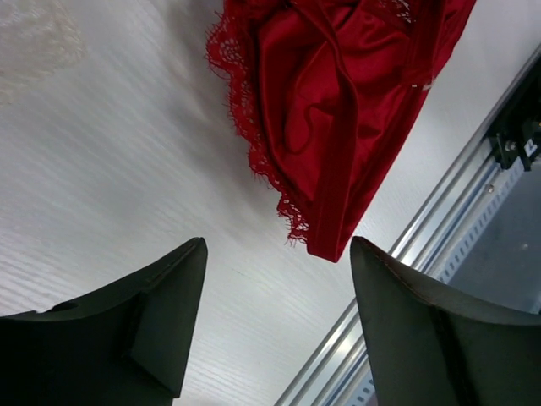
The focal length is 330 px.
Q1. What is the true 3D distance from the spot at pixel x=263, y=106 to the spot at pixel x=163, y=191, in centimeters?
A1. about 7.3 centimeters

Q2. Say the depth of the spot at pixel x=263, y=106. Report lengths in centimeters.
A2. about 16.6 centimeters

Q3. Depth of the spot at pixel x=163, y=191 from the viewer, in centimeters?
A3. about 18.5 centimeters

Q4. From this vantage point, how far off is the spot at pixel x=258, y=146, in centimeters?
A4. about 17.6 centimeters

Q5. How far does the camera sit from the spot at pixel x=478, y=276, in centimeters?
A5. about 45.2 centimeters

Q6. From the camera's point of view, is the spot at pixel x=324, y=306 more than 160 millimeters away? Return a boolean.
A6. true

